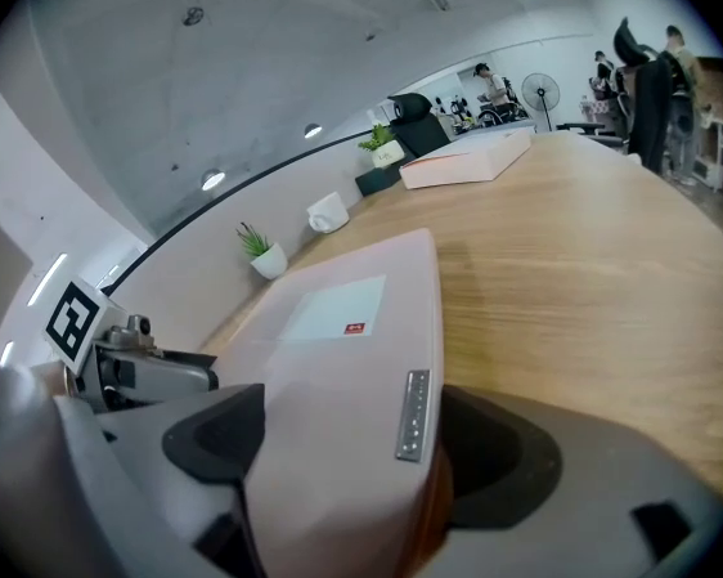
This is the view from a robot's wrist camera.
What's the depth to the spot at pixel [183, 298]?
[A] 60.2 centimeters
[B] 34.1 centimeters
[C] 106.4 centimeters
[B] 34.1 centimeters
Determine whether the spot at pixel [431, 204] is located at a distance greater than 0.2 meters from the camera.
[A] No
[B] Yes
[B] Yes
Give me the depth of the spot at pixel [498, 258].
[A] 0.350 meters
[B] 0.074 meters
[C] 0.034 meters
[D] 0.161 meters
[D] 0.161 meters
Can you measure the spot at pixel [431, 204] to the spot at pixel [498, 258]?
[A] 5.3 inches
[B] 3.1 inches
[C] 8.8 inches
[C] 8.8 inches
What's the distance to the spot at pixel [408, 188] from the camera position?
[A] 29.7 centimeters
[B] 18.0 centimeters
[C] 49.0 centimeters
[C] 49.0 centimeters
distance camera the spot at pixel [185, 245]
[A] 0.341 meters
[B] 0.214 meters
[A] 0.341 meters
